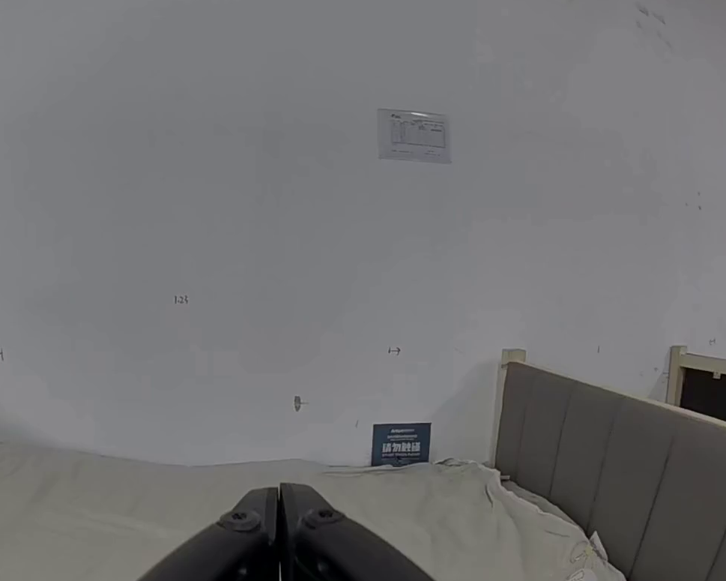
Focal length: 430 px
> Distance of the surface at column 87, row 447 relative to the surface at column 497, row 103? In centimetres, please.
Approx. 169 centimetres
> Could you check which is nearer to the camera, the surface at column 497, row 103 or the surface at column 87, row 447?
The surface at column 87, row 447
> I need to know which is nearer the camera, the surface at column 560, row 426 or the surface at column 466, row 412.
The surface at column 560, row 426
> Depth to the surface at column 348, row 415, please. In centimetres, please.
Approx. 118 centimetres
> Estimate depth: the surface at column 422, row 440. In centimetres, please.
Approx. 122 centimetres
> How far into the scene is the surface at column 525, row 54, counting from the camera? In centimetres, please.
Approx. 132 centimetres
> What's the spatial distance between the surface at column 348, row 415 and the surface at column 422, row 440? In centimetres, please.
Approx. 24 centimetres
